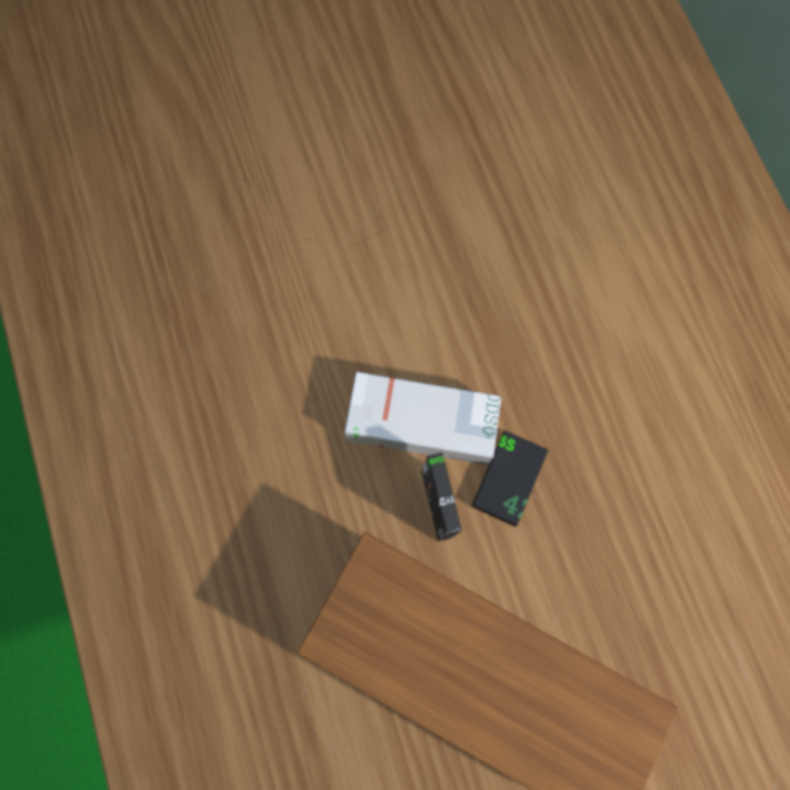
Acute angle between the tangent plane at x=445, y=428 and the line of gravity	90°
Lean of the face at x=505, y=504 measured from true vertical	90°
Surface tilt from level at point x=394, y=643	0°
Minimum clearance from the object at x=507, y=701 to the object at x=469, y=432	2.6 inches
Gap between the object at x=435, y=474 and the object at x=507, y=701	0.9 inches
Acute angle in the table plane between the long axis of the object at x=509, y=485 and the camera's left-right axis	65°
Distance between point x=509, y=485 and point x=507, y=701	5.7 inches
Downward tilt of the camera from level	75°
